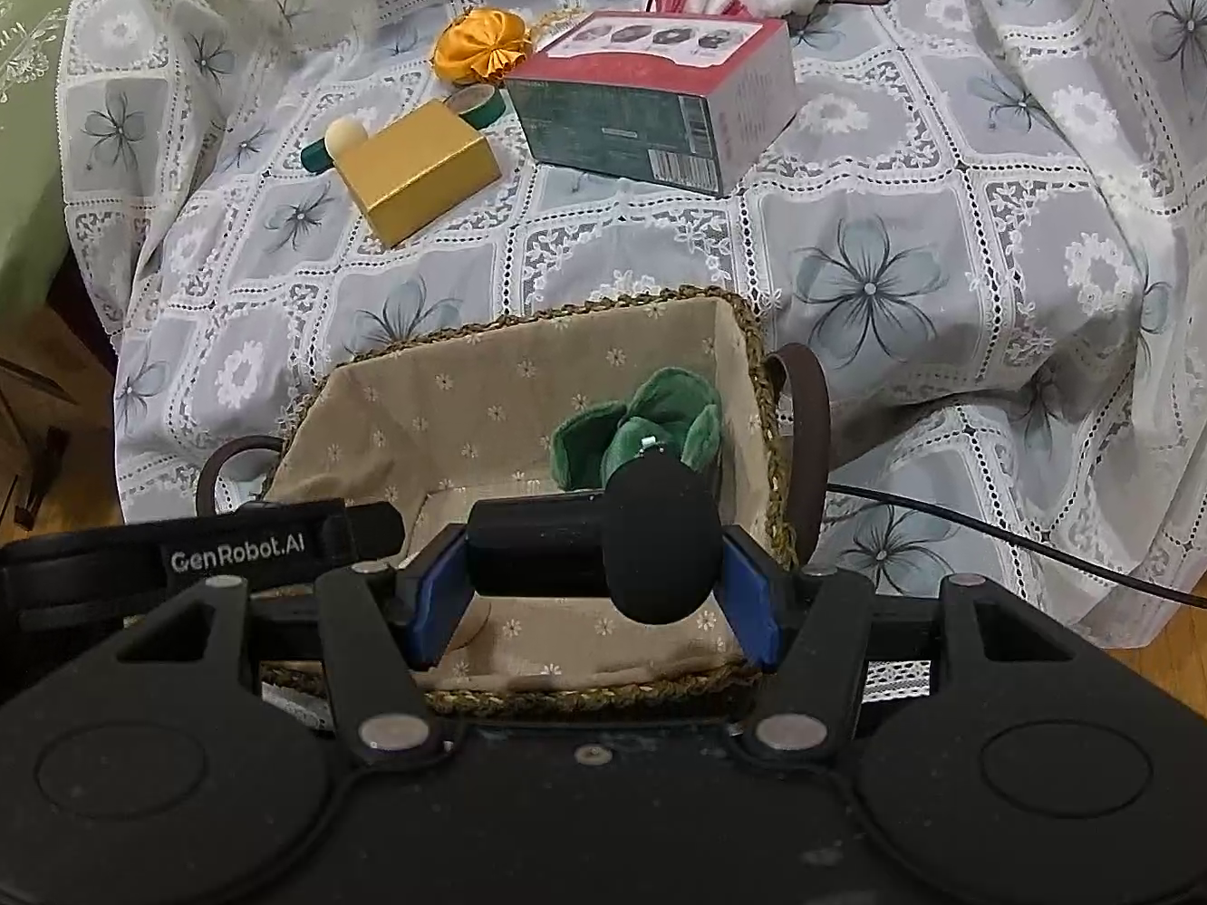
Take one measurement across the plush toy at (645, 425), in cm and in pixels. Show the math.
Physical size ≈ 7.3 cm
Endpoints: (551, 441), (720, 413)
Apparent size = √((720 - 551)² + (441 - 413)²) = 171 px
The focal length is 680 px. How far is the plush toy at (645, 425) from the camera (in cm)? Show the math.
Distance = focal length · physical size / apparent size = 680 · 7.3 / 171 = 29.0 cm
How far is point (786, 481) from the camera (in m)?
0.227
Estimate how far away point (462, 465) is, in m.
0.382
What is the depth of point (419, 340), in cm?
35.0
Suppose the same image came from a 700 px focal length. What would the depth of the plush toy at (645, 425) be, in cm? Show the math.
Distance = focal length · physical size / apparent size = 700 · 7.3 / 171 = 29.9 cm
